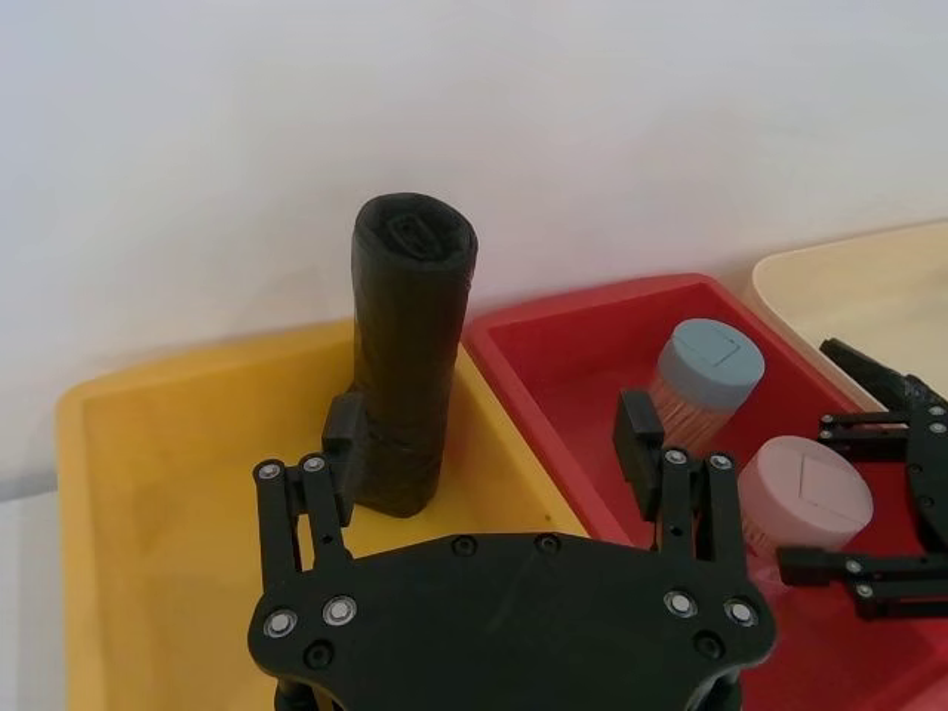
width (the bag) (cm): 4.1
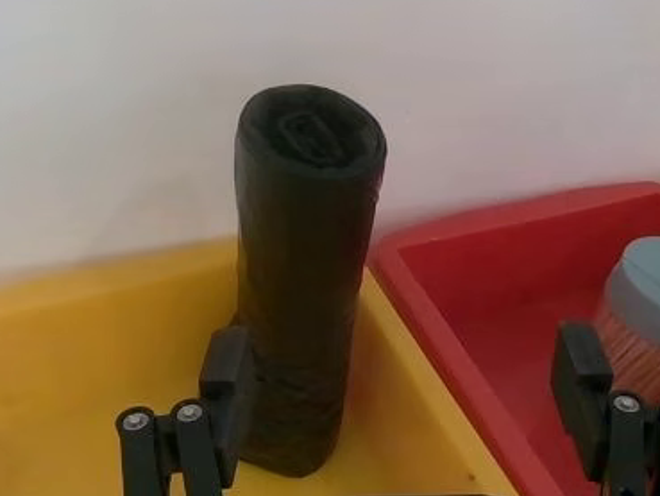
width (the roll) (cm): 4.0
